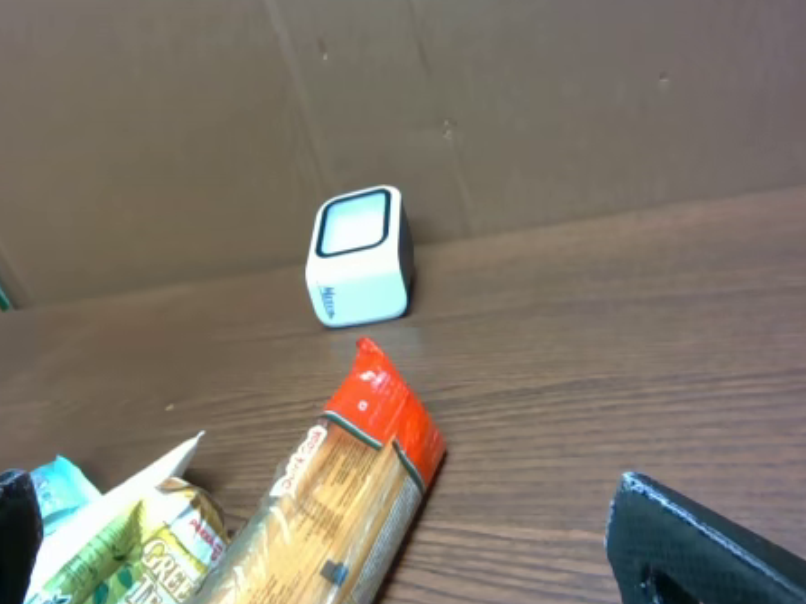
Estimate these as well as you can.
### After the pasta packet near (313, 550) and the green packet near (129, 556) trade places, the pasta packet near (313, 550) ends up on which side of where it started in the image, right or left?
left

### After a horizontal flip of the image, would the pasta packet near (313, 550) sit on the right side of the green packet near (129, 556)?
no

